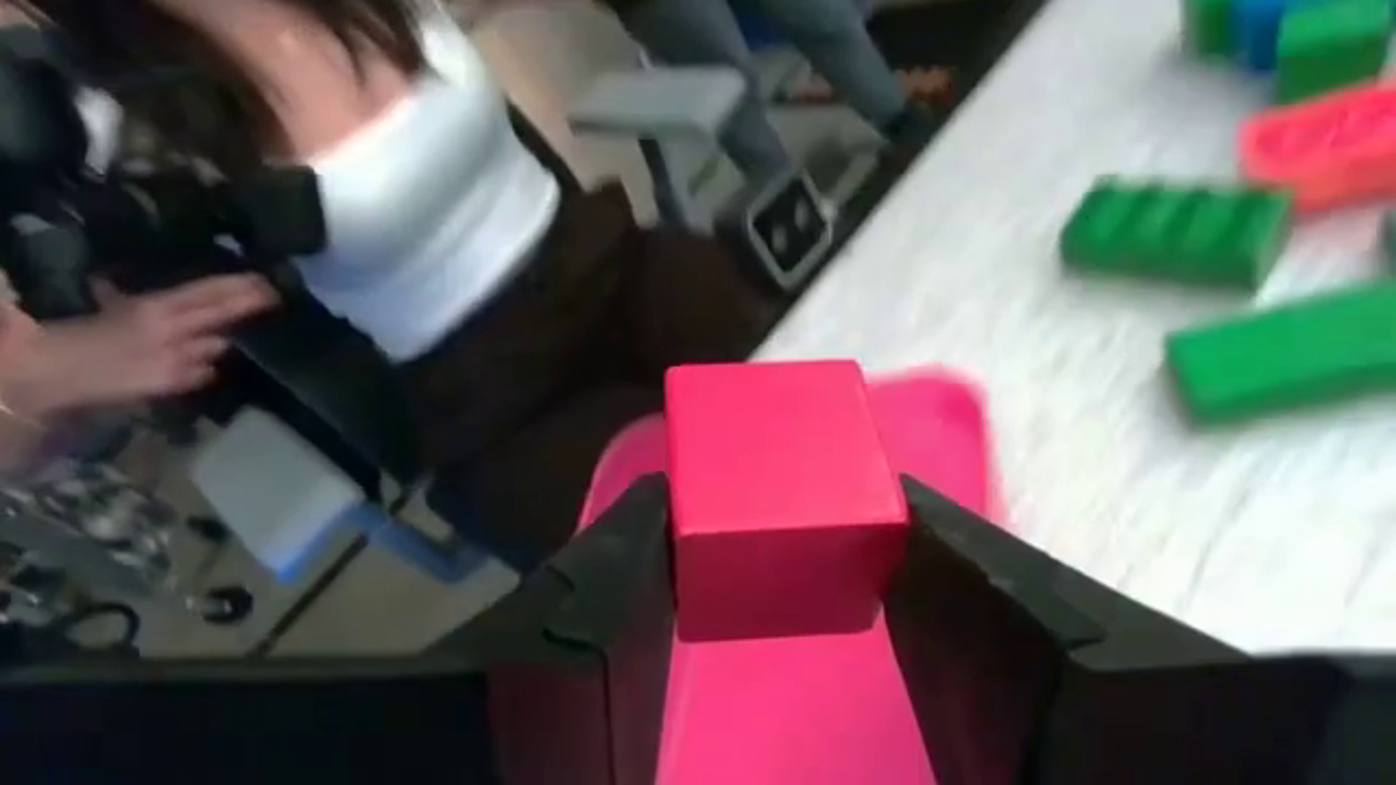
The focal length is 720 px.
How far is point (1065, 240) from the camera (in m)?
0.272
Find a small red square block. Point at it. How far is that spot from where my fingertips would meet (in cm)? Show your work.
Where the fingertips would meet: at (765, 515), depth ≈ 10.9 cm
Small red square block: at (788, 498), depth ≈ 9.1 cm
Ahead = object depth - fingertip depth = 9.1 - 10.9 = -1.8 cm
Right of the fingertips ≈ 0.1 cm
Down from the fingertips ≈ -0.5 cm
Straight-line distance = √(ahead² + right² + down²) = √((-1.8)² + 0.1² + (-0.5)²) = 1.9 cm
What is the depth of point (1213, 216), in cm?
23.9
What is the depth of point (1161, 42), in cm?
34.0
